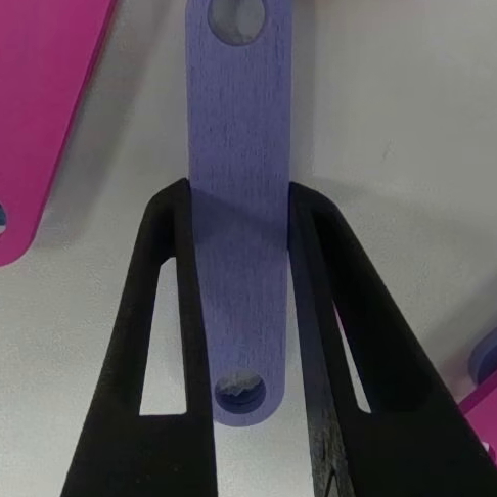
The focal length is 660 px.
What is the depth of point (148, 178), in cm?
12.4
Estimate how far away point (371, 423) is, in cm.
7.6
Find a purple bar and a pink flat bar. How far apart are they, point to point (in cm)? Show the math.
Purple bar: at (237, 176), depth: about 11.3 cm
Pink flat bar: at (36, 53), depth: about 10.6 cm
Difference in the image plane: about 3.8 cm
Depth difference = 11.3 - 10.6 = 0.7 cm
Straight-line distance = sqrt(difference in the image plane^2 + depth difference^2) = sqrt(3.8^2 + 0.7^2) = 3.9 cm
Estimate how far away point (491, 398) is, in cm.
12.8
